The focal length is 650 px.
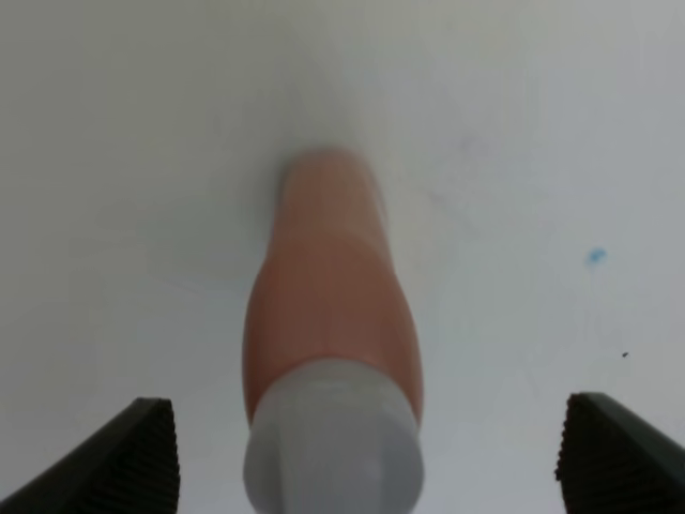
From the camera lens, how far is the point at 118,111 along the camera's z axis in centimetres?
17.1

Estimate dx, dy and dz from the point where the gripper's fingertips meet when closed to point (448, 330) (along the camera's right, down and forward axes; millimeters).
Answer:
(27, -9, 74)

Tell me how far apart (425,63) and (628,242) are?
7.9cm

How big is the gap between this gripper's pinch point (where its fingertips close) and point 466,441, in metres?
0.101

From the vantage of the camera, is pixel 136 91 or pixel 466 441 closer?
pixel 136 91

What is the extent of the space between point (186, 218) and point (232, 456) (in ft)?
0.272

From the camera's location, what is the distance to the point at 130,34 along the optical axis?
0.164 metres

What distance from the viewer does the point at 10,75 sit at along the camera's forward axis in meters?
0.167

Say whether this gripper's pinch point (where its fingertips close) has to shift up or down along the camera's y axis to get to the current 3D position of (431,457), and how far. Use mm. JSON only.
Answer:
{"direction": "down", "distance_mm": 35}

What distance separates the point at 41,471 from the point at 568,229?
7.24 inches

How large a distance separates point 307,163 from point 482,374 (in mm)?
87

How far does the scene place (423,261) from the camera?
18.9 centimetres

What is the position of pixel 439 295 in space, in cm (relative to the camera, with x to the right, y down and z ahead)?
(2.7, 1.0, 19.3)

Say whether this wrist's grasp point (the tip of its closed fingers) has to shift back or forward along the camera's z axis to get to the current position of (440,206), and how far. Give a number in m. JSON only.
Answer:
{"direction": "forward", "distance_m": 0.060}

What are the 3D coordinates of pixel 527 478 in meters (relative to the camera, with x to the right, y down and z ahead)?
(0.060, 0.073, 0.220)

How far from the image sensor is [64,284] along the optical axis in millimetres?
189

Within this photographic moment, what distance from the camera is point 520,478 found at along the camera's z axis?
220 mm

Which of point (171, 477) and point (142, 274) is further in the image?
point (142, 274)

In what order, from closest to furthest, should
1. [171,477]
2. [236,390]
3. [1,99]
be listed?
[171,477], [1,99], [236,390]

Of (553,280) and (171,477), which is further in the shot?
(553,280)

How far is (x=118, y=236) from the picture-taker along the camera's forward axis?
0.184 meters

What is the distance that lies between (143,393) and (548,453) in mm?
132

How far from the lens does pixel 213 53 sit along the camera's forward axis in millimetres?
166

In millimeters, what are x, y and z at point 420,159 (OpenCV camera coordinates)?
(19, -28, 178)

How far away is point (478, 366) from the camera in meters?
0.203

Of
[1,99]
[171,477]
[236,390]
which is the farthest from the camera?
[236,390]

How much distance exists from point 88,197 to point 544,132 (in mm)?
126
